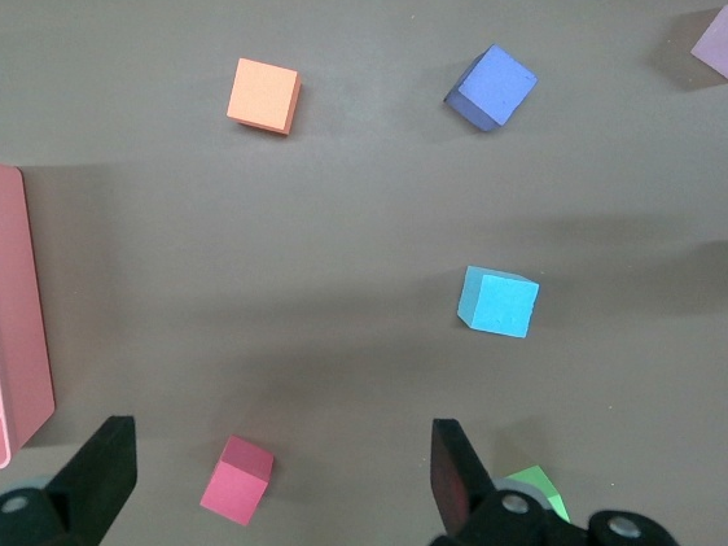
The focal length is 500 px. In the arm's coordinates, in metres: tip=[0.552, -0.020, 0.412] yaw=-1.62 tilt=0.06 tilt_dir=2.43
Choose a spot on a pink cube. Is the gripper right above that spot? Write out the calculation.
Pink cube: pixel (240, 477)
Going straight down, the gripper lands at: (321, 246)
Offset right in the picture ~ -0.091 m
Offset up in the picture ~ -0.242 m
Picture right, in the arm's axes = (cos(yaw), sin(yaw)) = (cos(-1.62), sin(-1.62)) = (-0.049, -0.999)
Picture up, in the arm's axes = (-sin(yaw), cos(yaw)) = (0.999, -0.049)
Move = offset right * picture right + offset up * picture up = -0.091 * (-0.049, -0.999) + (-0.242) * (0.999, -0.049) = (-0.237, 0.103) m
New position = tip + move = (0.552, -0.020) + (-0.237, 0.103) = (0.315, 0.083) m
Distance to move = sqrt((-0.237)**2 + 0.103**2) = 0.258 m
Lined up (within 0.02 m)? 0.258 >= 0.02, so no
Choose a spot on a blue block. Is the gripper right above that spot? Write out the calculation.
Blue block: pixel (492, 86)
Going straight down, the gripper lands at: (321, 246)
Offset right in the picture ~ 0.175 m
Offset up in the picture ~ 0.166 m
Picture right, in the arm's axes = (cos(yaw), sin(yaw)) = (cos(-1.62), sin(-1.62)) = (-0.049, -0.999)
Picture up, in the arm's axes = (-sin(yaw), cos(yaw)) = (0.999, -0.049)
Move = offset right * picture right + offset up * picture up = 0.175 * (-0.049, -0.999) + 0.166 * (0.999, -0.049) = (0.157, -0.183) m
New position = tip + move = (0.552, -0.020) + (0.157, -0.183) = (0.709, -0.203) m
Distance to move = sqrt(0.157**2 + (-0.183)**2) = 0.241 m
Lined up (within 0.02 m)? 0.241 >= 0.02, so no
